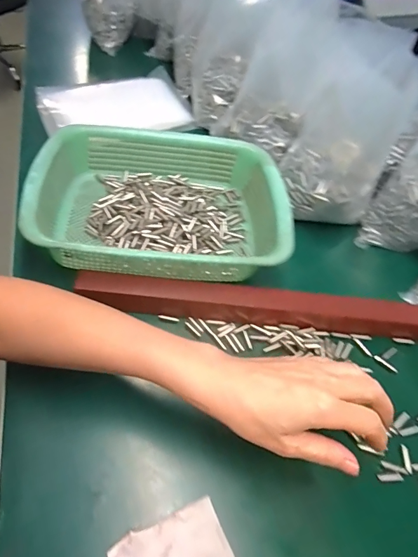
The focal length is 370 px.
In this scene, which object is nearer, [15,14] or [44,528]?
[44,528]

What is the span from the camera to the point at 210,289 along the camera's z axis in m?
0.41

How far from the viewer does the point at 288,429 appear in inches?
10.67

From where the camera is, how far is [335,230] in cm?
55.3

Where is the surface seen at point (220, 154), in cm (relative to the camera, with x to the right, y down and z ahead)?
(1.5, -17.9, 51.0)

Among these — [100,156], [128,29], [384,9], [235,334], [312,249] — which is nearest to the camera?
[235,334]

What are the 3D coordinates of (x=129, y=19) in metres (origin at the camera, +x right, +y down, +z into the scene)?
(-0.171, -0.558, 0.716)

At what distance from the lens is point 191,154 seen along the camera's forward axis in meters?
0.51

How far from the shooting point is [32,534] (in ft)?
0.96

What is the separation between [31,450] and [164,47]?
29.65 inches

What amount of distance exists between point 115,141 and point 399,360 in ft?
1.41

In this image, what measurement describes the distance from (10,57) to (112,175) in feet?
6.74

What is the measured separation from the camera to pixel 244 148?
501 millimetres

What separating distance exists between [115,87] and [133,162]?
226 mm

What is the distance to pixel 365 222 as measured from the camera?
20.81 inches

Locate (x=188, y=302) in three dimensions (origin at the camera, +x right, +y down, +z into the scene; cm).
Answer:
(-2.4, 2.4, 40.0)

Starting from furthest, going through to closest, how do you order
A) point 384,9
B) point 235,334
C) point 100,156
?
point 384,9
point 100,156
point 235,334

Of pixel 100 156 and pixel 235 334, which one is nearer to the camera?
pixel 235 334

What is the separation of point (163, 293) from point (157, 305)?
15 millimetres

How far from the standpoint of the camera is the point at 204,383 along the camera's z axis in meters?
0.27

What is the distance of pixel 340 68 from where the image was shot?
0.51 meters

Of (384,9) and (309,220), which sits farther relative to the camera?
(384,9)

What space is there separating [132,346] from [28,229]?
0.549 ft
